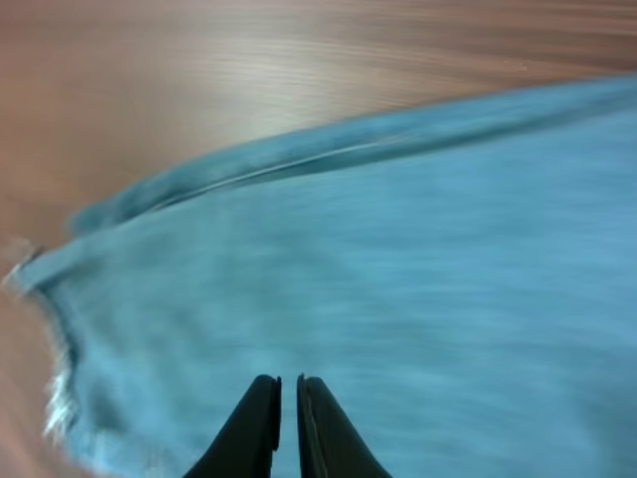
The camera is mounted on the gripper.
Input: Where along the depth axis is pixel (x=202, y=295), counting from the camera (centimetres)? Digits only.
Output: 28.4
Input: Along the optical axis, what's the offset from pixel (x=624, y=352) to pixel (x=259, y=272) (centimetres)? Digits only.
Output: 7.1
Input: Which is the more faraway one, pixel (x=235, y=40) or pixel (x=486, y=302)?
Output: pixel (x=235, y=40)
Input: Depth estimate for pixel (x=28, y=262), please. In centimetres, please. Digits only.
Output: 36.1
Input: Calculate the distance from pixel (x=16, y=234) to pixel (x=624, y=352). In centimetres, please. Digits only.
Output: 44.1
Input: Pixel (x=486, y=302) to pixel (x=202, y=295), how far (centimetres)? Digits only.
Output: 17.3
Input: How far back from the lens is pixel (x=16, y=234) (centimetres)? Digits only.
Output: 36.6
